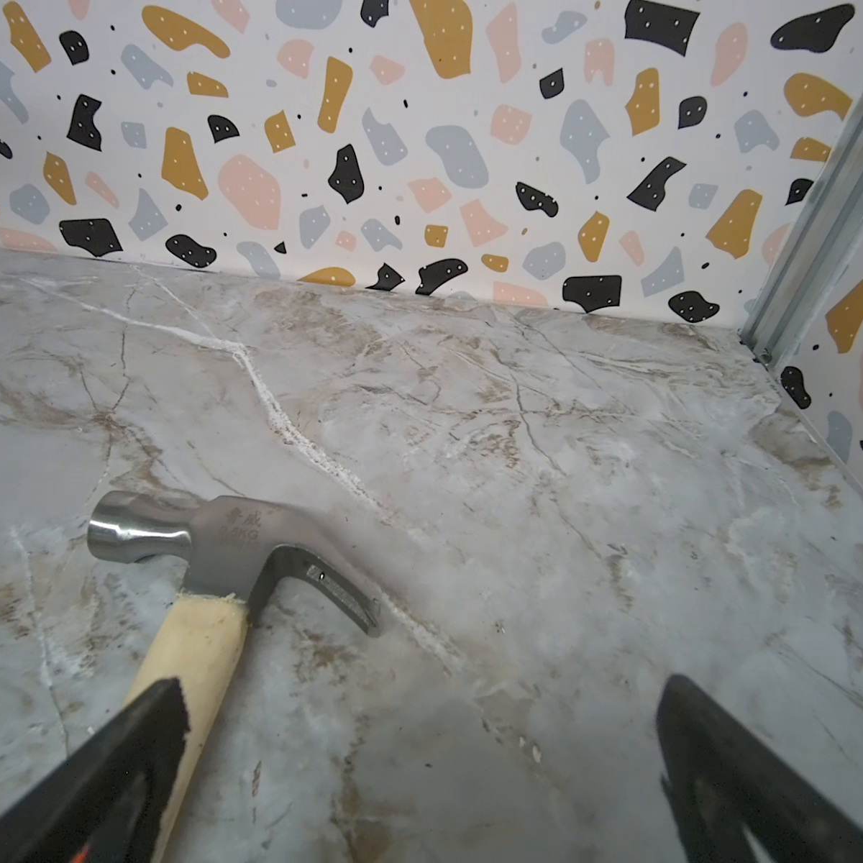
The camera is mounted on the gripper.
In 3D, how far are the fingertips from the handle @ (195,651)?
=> 11.4 cm.
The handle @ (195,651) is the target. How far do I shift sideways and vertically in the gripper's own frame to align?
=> 8.2 cm to the left, 5.5 cm down.
